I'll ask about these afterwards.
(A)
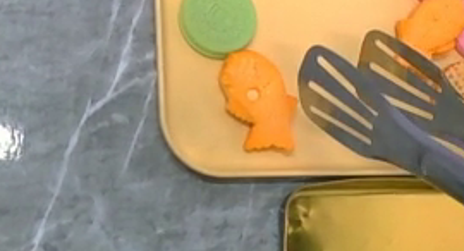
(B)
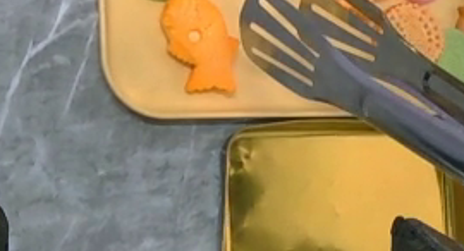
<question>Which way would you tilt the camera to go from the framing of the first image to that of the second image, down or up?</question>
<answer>down</answer>
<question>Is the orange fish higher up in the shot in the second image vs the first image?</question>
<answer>yes</answer>
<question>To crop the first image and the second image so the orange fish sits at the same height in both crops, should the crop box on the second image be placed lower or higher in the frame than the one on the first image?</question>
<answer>higher</answer>
